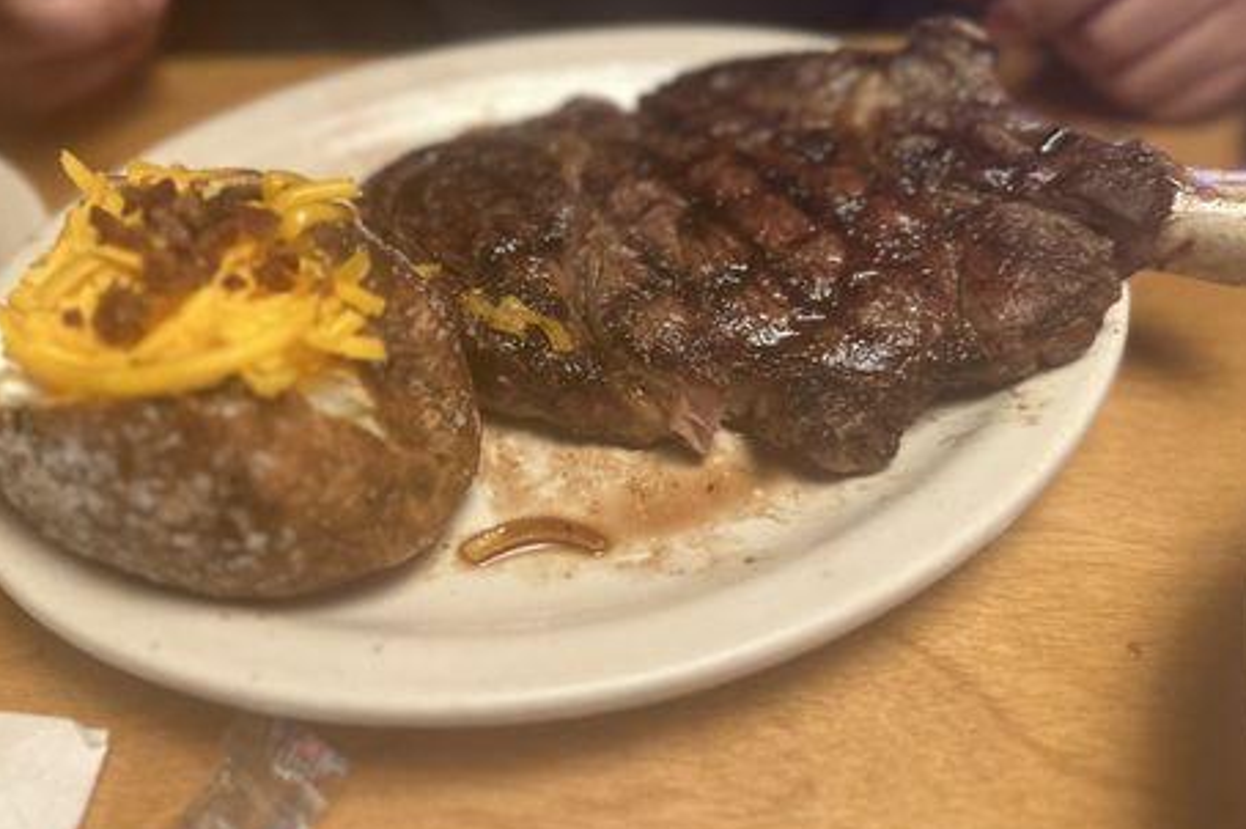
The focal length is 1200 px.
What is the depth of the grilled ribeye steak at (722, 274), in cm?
35.3
